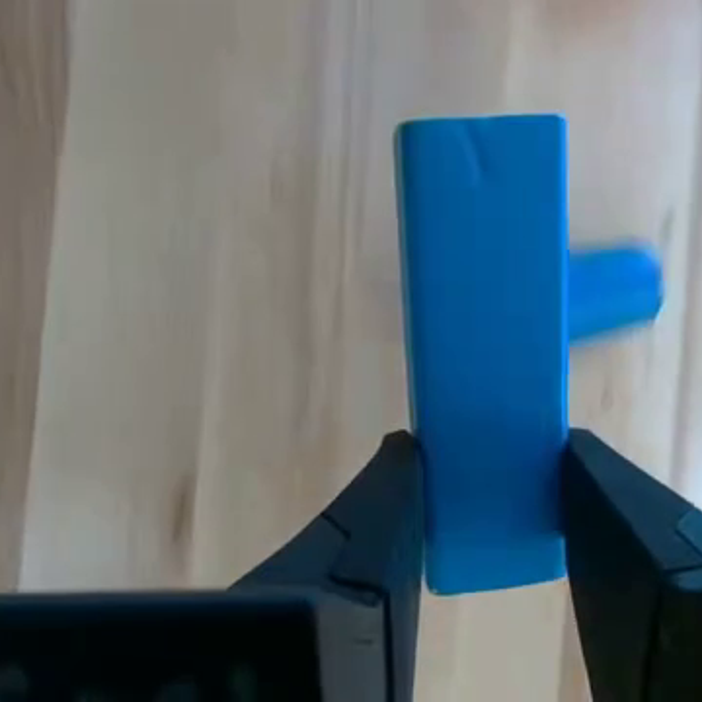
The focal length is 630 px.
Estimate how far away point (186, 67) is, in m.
0.186
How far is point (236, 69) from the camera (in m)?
0.191
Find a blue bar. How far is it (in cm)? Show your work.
Position in the image: (480, 164)
Edge pixels: (480, 120), (488, 590)
Apparent size = √((488 - 480)² + (590 - 120)²) = 470 px
Physical size ≈ 7.4 cm
Depth = focal length · physical size / apparent size = 630 · 7.4 / 470 = 9.9 cm
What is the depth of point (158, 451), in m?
0.185
